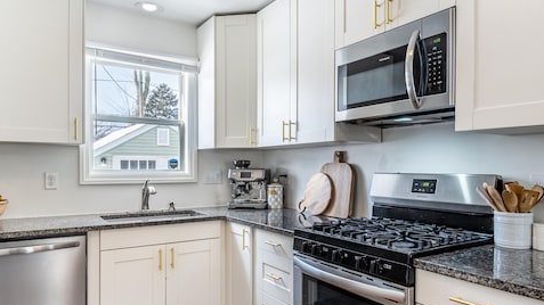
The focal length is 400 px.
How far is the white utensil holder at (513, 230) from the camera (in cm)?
164.2
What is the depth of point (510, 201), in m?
1.677
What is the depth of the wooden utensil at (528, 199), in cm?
166.3
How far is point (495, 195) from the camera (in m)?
1.700
